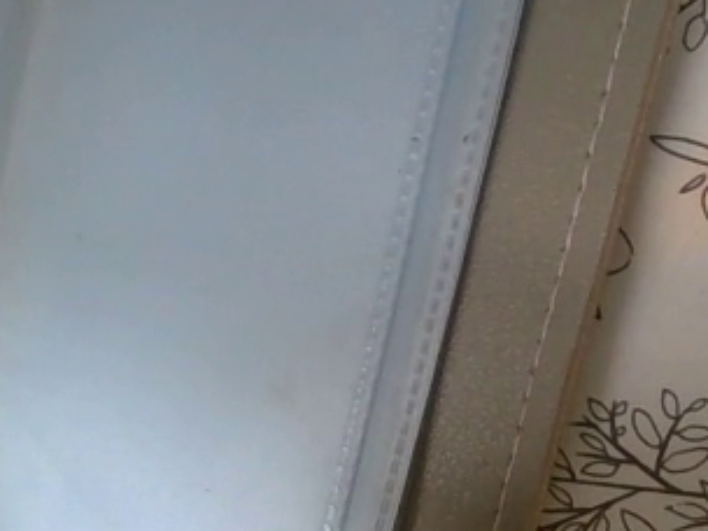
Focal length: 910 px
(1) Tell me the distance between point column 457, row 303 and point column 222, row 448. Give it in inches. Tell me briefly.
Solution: Best guess: 1.2 inches.
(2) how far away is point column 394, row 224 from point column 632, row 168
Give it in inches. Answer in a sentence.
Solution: It comes to 1.0 inches.
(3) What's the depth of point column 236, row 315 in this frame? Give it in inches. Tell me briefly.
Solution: About 4.0 inches.
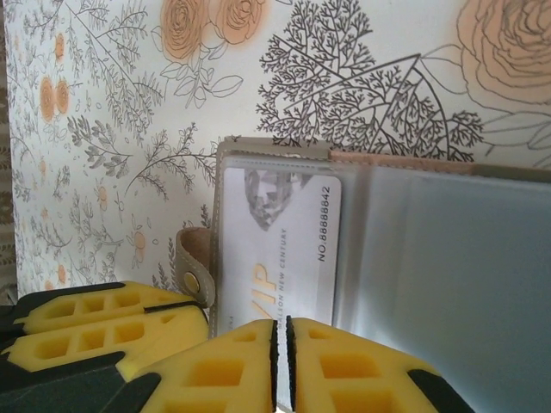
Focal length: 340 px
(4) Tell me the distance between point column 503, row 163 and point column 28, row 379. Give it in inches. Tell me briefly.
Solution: Best guess: 5.6 inches.
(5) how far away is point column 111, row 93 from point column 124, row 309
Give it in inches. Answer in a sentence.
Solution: It comes to 5.9 inches.
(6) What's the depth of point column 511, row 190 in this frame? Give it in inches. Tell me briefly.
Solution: About 3.2 inches.
